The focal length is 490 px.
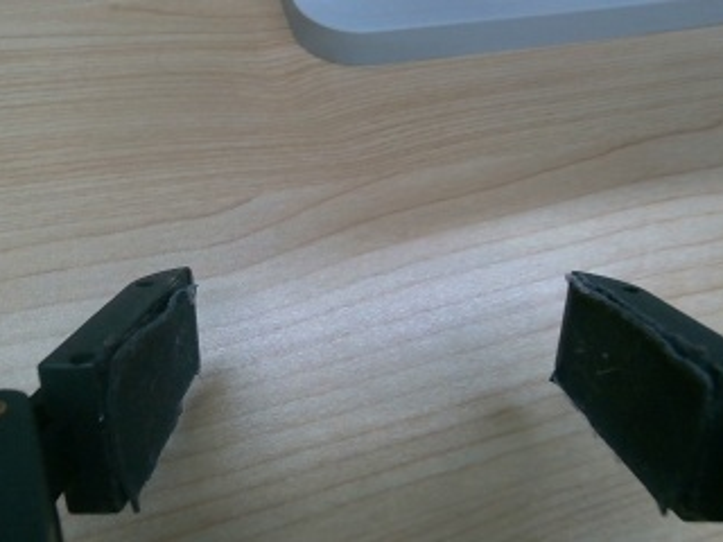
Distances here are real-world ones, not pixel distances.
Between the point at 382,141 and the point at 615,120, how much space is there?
0.08 m

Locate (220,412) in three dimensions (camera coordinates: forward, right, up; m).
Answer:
(0.103, -0.030, -0.030)

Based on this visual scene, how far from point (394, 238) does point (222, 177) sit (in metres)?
0.05

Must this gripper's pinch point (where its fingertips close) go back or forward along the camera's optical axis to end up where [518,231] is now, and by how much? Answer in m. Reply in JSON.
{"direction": "forward", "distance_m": 0.024}

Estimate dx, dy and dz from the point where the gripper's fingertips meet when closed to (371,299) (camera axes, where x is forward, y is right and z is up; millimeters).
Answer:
(8, 0, 1)

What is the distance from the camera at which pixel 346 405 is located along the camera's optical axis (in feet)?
0.35

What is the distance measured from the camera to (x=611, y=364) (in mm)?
83

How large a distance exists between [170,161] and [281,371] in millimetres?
70

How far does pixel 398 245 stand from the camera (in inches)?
5.15

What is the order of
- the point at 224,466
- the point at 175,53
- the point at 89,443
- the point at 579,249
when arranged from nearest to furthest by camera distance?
the point at 89,443
the point at 224,466
the point at 579,249
the point at 175,53

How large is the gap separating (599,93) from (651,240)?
60mm

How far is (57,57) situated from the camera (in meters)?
0.15

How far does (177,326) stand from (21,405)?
27 mm

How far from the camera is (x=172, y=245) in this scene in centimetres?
12.3

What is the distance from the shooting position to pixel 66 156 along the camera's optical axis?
5.23 inches

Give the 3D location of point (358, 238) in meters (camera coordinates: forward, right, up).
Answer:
(0.130, -0.001, 0.009)

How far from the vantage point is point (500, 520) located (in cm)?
10.0

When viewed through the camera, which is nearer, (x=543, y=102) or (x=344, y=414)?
(x=344, y=414)

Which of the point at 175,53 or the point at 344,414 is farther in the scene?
the point at 175,53

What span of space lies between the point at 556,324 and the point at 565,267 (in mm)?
17

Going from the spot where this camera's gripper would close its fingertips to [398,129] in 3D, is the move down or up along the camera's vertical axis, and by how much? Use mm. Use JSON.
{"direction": "up", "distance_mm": 51}

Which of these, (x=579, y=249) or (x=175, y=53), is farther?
(x=175, y=53)

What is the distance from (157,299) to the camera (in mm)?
79

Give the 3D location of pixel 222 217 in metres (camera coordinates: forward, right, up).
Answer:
(0.129, -0.037, 0.014)

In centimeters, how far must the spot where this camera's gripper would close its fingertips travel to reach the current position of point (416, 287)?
1.6

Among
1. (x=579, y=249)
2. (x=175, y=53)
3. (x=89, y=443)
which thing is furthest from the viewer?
(x=175, y=53)

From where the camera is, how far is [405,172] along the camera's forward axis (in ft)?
0.47
